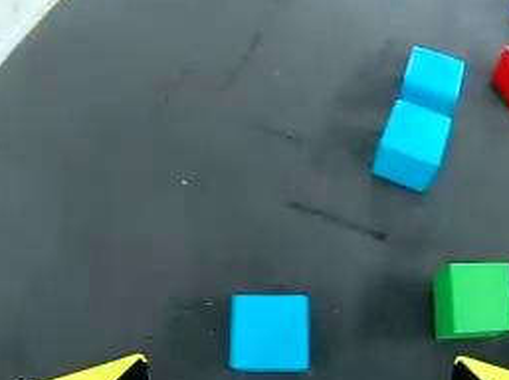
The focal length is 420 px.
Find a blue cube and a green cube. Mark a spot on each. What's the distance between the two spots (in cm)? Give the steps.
Blue cube: at (268, 321), depth ≈ 16.4 cm
Green cube: at (474, 299), depth ≈ 16.4 cm
Difference in the image plane ≈ 8.7 cm
Depth difference = 16.4 - 16.4 = 0.0 cm
Total distance = √(difference in the image plane² + depth difference²) = √(8.7² + 0.0²) = 8.7 cm
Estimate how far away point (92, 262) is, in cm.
20.5
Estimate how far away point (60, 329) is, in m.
0.19
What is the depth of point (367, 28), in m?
0.27
